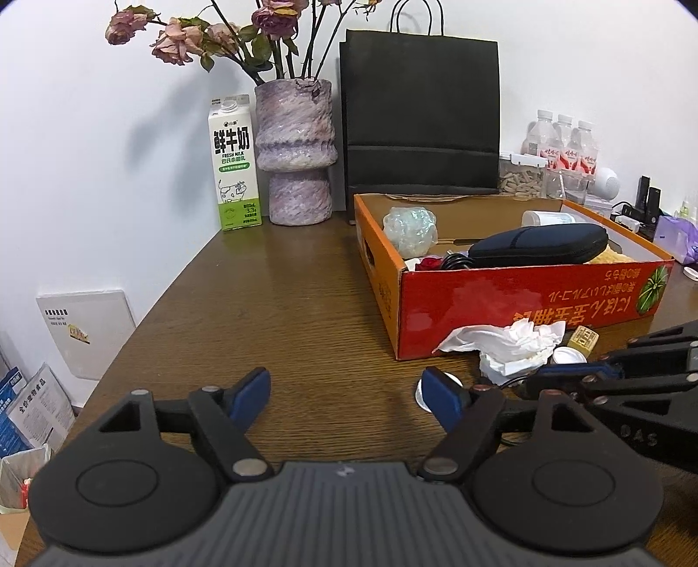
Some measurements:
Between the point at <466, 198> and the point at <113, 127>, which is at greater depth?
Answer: The point at <113, 127>.
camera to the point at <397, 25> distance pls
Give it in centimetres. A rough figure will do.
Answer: 45 centimetres.
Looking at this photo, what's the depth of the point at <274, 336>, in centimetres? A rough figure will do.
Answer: 27 centimetres.
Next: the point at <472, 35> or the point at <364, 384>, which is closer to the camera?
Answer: The point at <364, 384>.
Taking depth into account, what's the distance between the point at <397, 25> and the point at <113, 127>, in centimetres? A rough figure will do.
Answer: 63 centimetres.
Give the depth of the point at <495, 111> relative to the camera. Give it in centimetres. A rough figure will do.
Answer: 44 centimetres.
